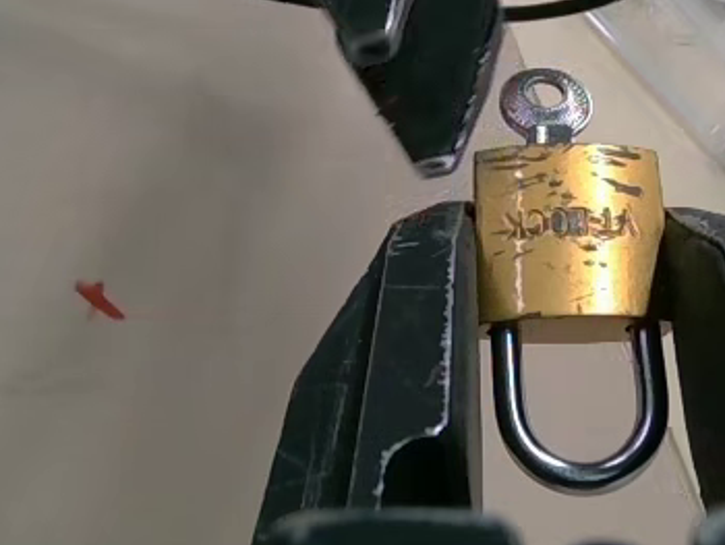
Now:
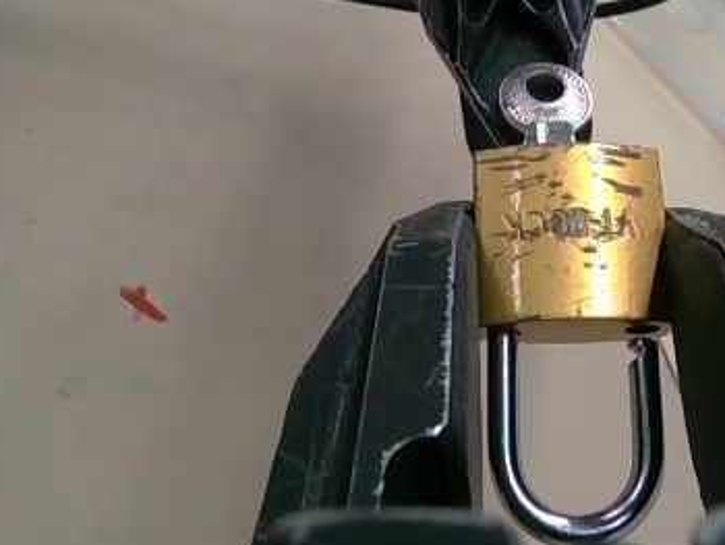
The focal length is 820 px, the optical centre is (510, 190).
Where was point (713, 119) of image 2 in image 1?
[700, 133]
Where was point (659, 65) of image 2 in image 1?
[647, 77]
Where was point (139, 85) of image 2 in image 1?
[107, 80]
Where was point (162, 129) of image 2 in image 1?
[129, 125]
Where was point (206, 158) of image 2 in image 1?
[173, 155]
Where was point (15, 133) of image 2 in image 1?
out of view
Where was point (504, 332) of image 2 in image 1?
on the gripper
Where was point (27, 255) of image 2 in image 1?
out of view
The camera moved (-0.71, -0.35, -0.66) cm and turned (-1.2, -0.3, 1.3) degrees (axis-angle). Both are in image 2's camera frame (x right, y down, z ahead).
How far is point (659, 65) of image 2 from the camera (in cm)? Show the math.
Match in image 1: (647, 77)
Lens distortion: small
With the camera's turn undone = (647, 77) rotated by (1.2, 0.3, -1.3) degrees = (649, 56)
Shift in x = 649 - 659 = -10 px
Pixels from centre = 649 - 510 = 139 px
Depth = (focal length * move right - pixels from centre * move ahead) / shift = (820 * (-0.71) - 139 * (-0.66)) / (-10) = (-582.2 - (-91.74)) / (-10) = -490.46 / (-10) = 49.0 cm
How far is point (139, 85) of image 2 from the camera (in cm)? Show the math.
Match in image 1: (107, 80)
Lens distortion: small
With the camera's turn undone = (107, 80) rotated by (1.2, 0.3, -1.3) degrees = (109, 72)
Shift in x = 109 - 139 = -30 px
Pixels from centre = 109 - 510 = -401 px
Depth = (focal length * move right - pixels from centre * move ahead) / shift = (820 * (-0.71) - (-401) * (-0.66)) / (-30) = (-582.2 - 264.66) / (-30) = -846.86 / (-30) = 28.2 cm
